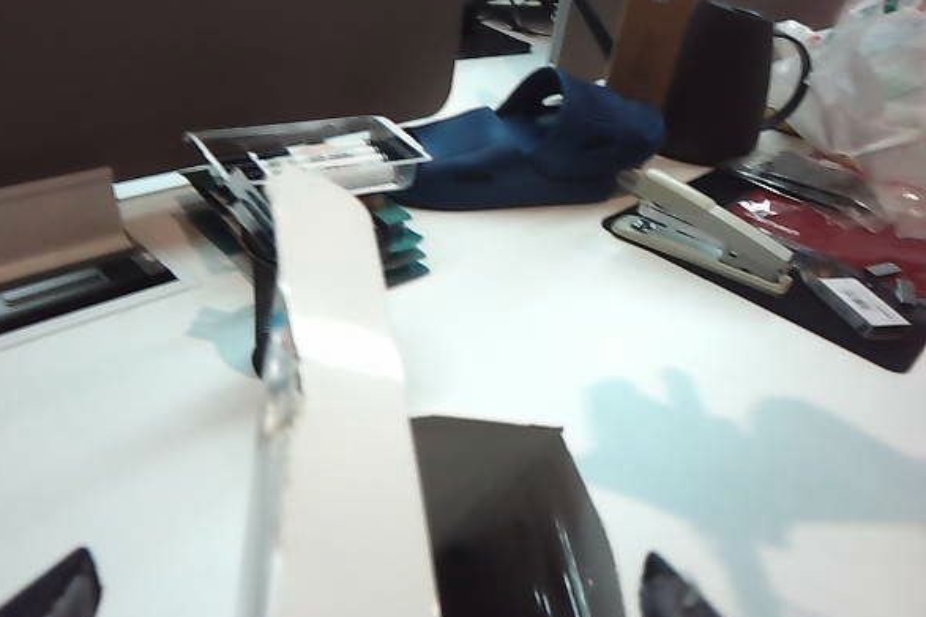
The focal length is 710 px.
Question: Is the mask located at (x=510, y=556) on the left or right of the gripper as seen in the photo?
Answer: right

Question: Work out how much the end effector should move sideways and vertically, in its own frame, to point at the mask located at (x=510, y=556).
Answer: right 3.0 cm and down 8.3 cm

